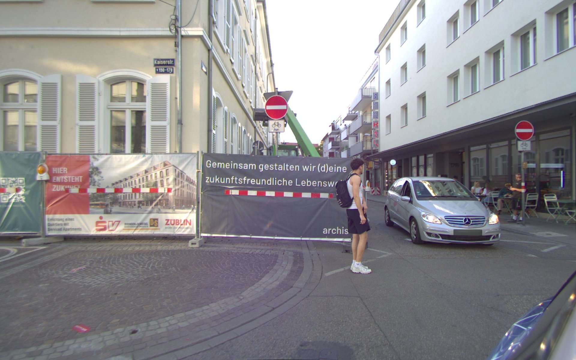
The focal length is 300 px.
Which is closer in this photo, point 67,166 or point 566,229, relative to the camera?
point 67,166

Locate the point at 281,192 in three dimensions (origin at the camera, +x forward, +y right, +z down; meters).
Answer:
(6.53, -0.06, 0.33)

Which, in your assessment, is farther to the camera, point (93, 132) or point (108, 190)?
point (93, 132)

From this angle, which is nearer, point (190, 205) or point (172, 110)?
point (190, 205)

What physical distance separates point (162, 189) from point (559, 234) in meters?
9.99

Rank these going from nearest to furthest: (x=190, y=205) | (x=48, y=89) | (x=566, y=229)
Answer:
(x=190, y=205) < (x=48, y=89) < (x=566, y=229)

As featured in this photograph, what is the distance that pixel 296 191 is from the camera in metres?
6.53

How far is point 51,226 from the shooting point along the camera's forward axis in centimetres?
666

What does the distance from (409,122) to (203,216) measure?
2022 centimetres

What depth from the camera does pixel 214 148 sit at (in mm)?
9830

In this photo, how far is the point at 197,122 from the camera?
7.29m

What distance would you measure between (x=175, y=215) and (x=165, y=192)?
0.56 metres

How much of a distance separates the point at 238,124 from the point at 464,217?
9.21 meters

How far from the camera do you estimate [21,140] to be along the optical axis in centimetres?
747

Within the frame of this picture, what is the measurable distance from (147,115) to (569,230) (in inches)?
458

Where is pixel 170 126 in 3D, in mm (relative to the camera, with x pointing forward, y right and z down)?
(7264, -2776, -1167)

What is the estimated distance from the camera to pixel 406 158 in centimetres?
2390

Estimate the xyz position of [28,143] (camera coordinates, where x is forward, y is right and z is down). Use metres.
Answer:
(7.51, -6.43, -0.80)

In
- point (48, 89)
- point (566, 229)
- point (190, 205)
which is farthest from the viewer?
point (566, 229)

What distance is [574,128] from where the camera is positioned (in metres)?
9.77

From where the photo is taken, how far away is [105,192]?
6665 mm

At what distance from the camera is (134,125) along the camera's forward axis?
295 inches

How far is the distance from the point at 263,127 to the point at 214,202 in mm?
20872
